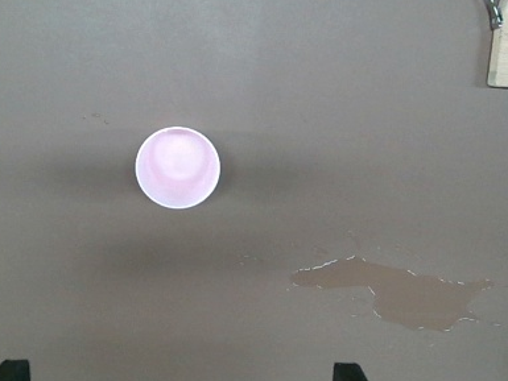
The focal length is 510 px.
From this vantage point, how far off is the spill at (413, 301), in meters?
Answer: It's about 0.598 meters away.
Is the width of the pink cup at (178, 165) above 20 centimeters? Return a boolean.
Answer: false
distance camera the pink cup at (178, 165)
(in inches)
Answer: Estimated at 21.1 inches.
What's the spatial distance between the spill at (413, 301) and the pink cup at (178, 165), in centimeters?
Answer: Close to 31.9 centimeters.
